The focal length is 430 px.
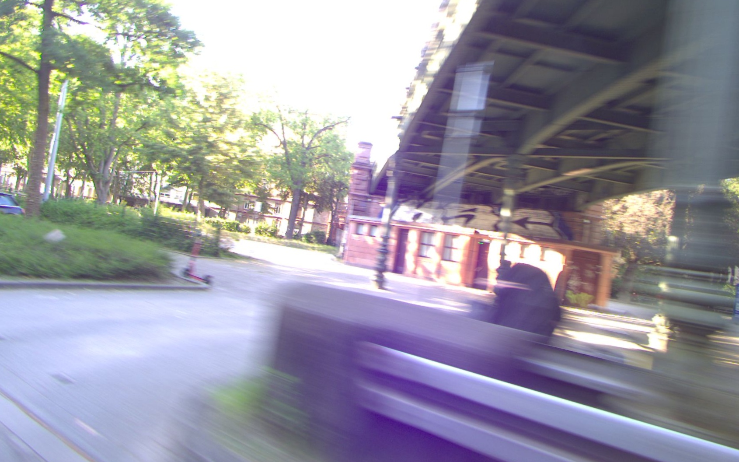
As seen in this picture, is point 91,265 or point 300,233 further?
point 300,233

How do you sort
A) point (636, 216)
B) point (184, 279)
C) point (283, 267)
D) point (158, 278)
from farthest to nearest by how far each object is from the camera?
point (636, 216) → point (283, 267) → point (184, 279) → point (158, 278)

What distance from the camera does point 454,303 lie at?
14.0 meters

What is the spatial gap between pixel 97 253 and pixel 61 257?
62cm

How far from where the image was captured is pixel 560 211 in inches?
863

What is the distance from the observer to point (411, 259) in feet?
73.7

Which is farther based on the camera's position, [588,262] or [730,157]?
[588,262]

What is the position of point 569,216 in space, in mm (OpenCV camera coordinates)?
(10141, -694, 21636)

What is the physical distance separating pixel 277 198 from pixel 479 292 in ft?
194

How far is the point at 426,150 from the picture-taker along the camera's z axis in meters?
14.8

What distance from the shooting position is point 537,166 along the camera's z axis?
57.0ft

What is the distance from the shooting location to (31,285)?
707cm

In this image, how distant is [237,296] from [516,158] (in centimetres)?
872

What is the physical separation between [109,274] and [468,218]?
19336 millimetres

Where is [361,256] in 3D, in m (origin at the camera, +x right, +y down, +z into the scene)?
(-0.44, 1.37, 24.49)

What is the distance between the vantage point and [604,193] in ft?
64.8

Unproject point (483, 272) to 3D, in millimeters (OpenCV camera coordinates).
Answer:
(5587, 1956, 20844)

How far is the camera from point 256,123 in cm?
4224

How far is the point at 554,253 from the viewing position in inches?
746

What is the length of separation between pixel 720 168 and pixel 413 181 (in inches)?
965

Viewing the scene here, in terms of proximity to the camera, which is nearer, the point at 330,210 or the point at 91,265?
the point at 91,265

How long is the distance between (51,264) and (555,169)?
16.6 metres

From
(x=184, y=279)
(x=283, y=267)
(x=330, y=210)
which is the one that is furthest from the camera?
(x=330, y=210)
